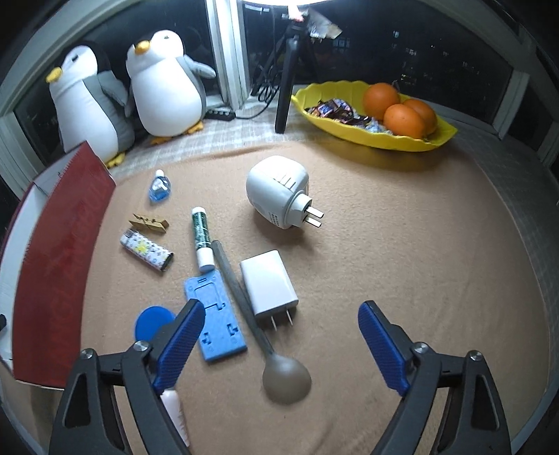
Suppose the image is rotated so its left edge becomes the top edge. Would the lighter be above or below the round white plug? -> above
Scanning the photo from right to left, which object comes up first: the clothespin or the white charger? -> the white charger
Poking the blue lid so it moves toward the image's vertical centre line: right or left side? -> left
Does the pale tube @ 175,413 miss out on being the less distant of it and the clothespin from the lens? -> no
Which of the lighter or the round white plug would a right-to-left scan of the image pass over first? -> the round white plug
